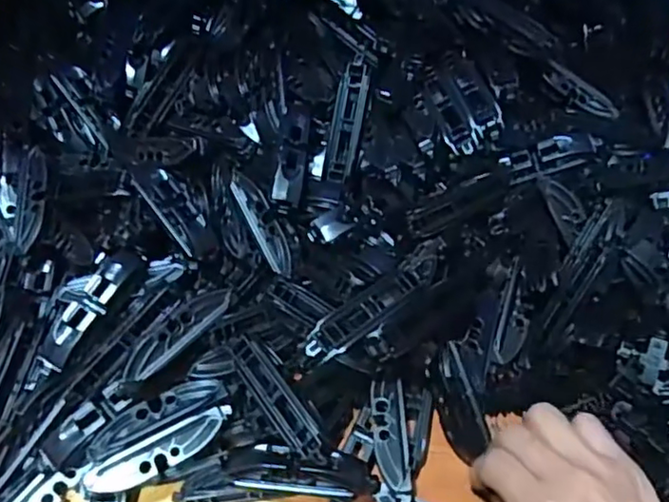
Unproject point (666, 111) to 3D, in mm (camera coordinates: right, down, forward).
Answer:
(250, -105, 455)

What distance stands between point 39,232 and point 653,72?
45.4 cm

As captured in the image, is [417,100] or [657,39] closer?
[417,100]

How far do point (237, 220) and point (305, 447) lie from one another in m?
0.14

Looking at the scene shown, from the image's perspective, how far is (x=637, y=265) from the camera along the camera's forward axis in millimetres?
357

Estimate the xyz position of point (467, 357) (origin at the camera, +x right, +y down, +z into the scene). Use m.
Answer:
(0.081, 0.065, 0.369)

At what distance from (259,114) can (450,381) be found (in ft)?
0.67

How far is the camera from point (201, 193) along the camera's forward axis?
0.38 meters

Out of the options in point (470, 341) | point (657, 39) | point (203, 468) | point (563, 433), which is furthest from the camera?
point (657, 39)

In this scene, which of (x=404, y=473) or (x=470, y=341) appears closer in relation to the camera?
(x=404, y=473)

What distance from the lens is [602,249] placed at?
1.172ft

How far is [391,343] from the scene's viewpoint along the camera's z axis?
31.4 centimetres

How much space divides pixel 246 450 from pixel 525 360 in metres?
0.18

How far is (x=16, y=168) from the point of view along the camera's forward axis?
395mm

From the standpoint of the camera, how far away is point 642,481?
281 millimetres

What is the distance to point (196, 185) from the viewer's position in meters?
0.38

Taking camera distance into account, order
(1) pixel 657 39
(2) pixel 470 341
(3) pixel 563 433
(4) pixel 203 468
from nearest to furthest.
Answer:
(3) pixel 563 433 → (4) pixel 203 468 → (2) pixel 470 341 → (1) pixel 657 39

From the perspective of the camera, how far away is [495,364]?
37.0cm

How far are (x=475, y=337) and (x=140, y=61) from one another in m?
0.29

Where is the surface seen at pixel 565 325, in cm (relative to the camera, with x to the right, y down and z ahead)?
(13.8, 4.5, 36.0)

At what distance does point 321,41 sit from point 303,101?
0.05 metres

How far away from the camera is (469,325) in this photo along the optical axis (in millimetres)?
378

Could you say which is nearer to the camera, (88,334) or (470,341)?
(88,334)
